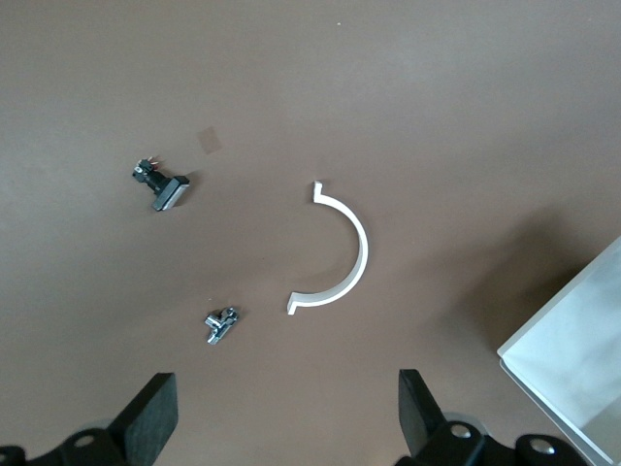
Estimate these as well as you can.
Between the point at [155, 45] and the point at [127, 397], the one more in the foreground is the point at [155, 45].
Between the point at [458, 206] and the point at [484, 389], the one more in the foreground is the point at [458, 206].
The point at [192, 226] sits 514 mm from the camera.
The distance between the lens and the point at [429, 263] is 558 mm.
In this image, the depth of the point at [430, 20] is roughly 464 mm.
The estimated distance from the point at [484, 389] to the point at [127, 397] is 583 mm.
